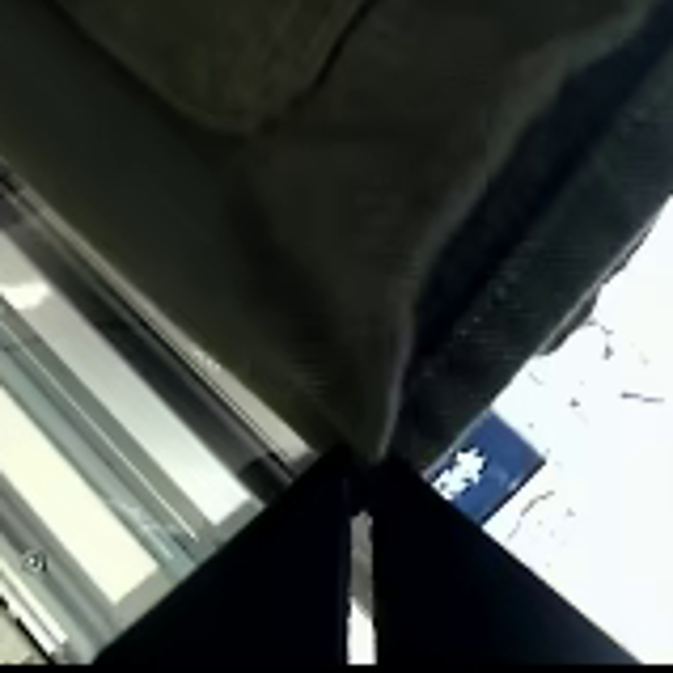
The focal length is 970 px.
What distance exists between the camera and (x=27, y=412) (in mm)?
314

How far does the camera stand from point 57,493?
1.048 ft

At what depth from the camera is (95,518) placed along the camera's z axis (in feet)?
1.029

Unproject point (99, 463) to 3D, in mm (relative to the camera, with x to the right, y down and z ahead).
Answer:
(-76, 41, 304)

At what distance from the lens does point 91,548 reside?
1.049ft

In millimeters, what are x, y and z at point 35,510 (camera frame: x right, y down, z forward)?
(-105, 61, 328)

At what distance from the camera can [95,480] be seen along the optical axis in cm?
30.8

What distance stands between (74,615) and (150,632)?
0.838 feet

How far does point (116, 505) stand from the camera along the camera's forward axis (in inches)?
12.06

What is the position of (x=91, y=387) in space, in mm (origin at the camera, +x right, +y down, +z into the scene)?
(-76, 16, 293)

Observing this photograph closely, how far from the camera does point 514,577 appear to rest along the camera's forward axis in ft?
0.387

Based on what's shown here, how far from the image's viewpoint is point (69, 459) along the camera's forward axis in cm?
31.0

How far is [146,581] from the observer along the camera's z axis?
0.311 meters
